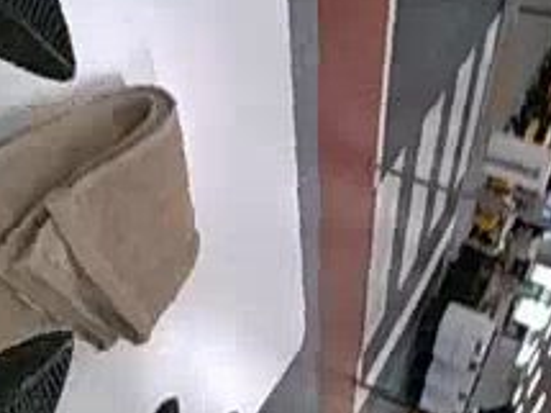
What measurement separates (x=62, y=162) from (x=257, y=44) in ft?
0.861

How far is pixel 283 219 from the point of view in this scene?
0.774m

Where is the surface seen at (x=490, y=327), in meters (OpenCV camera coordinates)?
(3.302, 1.846, 8.415)

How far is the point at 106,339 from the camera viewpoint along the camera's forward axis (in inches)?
18.96

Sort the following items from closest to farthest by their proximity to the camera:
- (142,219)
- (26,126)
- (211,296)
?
1. (26,126)
2. (142,219)
3. (211,296)

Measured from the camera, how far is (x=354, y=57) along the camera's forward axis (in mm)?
3006

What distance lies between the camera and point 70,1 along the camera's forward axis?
36.3 centimetres

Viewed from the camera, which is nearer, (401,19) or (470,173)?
(401,19)

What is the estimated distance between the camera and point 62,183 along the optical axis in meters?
0.390

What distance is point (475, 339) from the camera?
8522 mm

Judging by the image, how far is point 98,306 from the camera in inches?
17.84

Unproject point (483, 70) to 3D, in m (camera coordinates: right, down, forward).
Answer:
(2.274, -1.487, 6.005)

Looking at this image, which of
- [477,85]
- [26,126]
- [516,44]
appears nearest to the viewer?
[26,126]

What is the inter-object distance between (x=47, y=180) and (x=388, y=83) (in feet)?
11.054

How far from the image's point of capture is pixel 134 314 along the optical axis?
0.469 metres

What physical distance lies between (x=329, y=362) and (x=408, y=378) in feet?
15.969

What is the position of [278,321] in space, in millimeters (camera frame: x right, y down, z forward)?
(5, 185, 892)

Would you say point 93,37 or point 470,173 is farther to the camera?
point 470,173

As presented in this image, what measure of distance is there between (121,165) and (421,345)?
29.766 ft

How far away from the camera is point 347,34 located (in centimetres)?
282.3

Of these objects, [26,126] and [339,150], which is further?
[339,150]

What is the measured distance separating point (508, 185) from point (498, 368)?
11.209 feet

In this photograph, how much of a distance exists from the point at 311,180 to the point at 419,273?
420.6 cm
